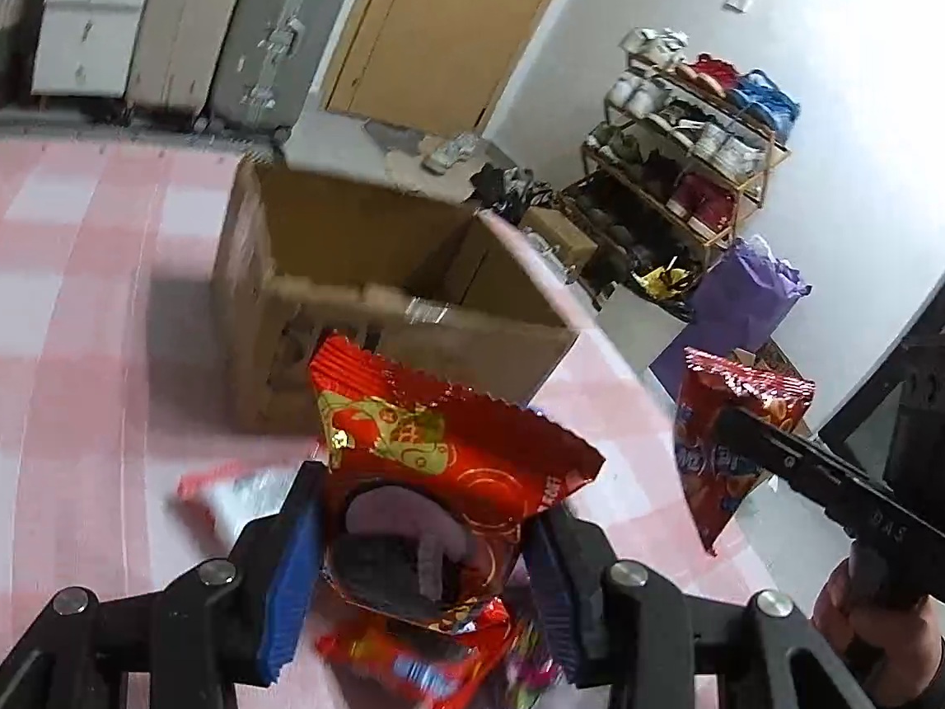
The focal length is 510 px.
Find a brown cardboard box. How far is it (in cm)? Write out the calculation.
Position in the image: (572, 246)
Edges: (528, 209), (587, 261)
Apparent size = √((587 − 528)² + (261 − 209)²) = 79 px
Physical size ≈ 35.7 cm
Distance from the camera = focal length × physical size / apparent size = 510 × 35.7 / 79 = 230.5 cm
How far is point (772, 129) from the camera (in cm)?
161.8
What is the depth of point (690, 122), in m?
1.86
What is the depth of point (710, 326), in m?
1.78
